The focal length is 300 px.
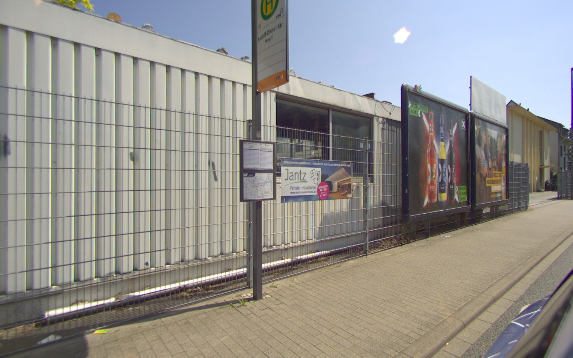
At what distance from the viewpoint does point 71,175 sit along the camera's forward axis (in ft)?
9.83

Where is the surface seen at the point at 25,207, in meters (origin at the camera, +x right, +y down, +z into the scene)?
(-2.38, 0.28, 2.74)

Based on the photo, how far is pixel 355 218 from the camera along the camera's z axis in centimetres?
597

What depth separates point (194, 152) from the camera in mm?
3793

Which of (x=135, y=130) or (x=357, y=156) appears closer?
(x=135, y=130)

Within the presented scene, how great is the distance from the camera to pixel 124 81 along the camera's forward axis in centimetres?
334

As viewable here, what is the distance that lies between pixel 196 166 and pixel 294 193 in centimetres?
139

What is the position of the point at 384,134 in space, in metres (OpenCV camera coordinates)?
(2.32, -0.90, 6.71)

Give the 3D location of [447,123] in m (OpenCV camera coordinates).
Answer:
(4.17, -1.27, 7.51)

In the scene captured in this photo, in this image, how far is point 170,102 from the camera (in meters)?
3.69

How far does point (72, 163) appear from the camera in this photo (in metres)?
2.90

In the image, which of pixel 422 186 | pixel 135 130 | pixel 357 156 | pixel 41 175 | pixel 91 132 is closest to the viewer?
pixel 41 175

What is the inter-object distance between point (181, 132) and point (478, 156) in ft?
29.4

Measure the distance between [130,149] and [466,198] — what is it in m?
8.43

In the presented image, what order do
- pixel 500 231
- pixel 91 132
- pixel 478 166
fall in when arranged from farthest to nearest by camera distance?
pixel 478 166 > pixel 500 231 > pixel 91 132

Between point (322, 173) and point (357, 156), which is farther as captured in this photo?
point (357, 156)

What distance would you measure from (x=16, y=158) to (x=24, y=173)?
15 cm

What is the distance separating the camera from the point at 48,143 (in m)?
2.59

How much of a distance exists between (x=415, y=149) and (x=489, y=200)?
16.5 feet

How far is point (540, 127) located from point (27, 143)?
41997 mm

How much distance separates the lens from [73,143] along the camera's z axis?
289 cm

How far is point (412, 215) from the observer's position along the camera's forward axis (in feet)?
20.2
